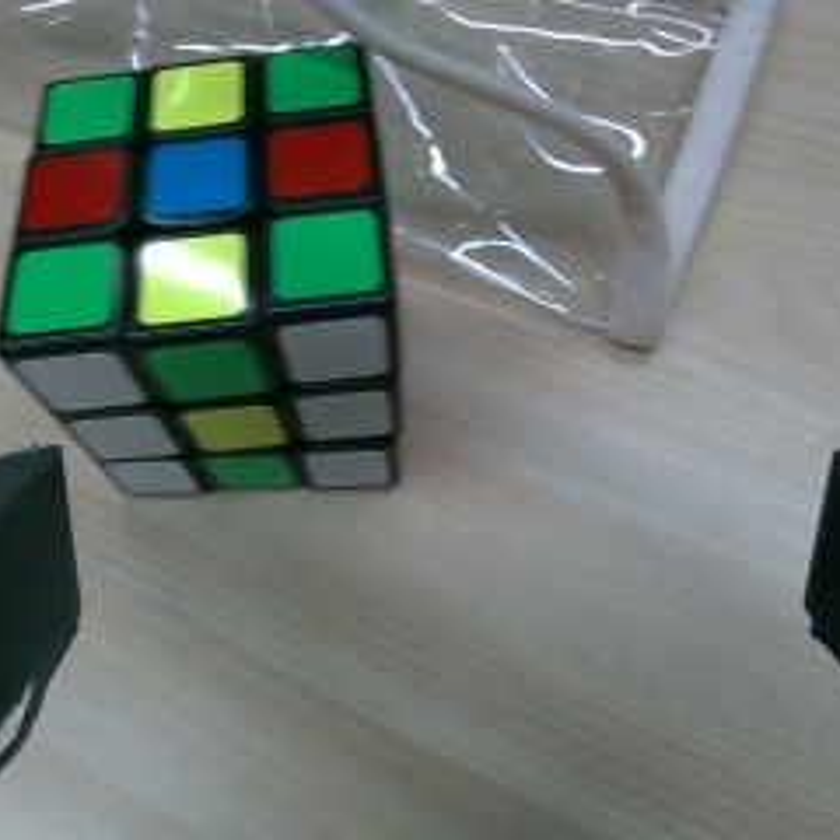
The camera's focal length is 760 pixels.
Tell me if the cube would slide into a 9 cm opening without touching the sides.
yes
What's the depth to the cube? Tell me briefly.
About 10.6 cm.
